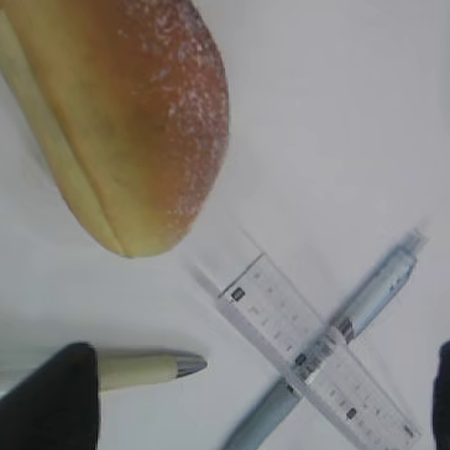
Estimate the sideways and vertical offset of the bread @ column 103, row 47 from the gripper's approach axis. The gripper should go 4.3 cm to the left and 5.9 cm up.
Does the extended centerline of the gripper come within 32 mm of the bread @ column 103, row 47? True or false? false
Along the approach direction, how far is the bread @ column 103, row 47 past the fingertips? Close to 6.5 cm.
